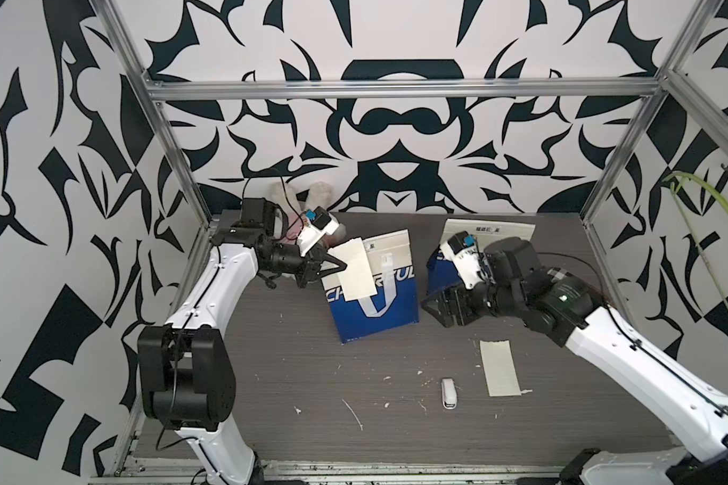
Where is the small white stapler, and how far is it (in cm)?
(450, 399), 84.7 cm
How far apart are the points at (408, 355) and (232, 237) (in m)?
0.498
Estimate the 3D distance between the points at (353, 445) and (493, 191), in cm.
81.2
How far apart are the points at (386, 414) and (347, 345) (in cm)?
18.3
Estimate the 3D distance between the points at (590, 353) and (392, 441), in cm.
48.1
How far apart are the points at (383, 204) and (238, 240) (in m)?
0.666
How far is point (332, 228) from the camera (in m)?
0.746
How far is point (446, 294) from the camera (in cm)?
65.2
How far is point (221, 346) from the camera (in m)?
0.490
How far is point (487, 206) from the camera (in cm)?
125.8
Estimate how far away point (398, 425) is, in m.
0.846
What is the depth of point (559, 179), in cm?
119.1
